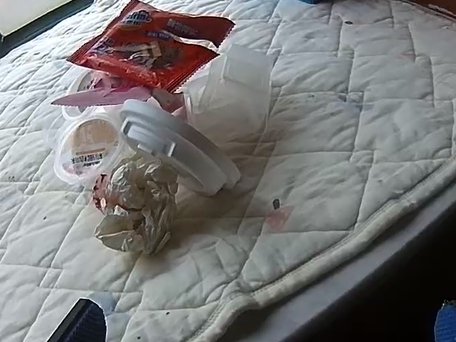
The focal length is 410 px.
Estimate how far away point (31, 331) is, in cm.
24.1
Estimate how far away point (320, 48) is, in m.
0.415
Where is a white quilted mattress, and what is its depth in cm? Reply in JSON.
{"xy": [386, 93], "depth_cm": 34.3}
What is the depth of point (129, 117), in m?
0.248
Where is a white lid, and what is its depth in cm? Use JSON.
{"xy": [151, 129], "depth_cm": 23.8}
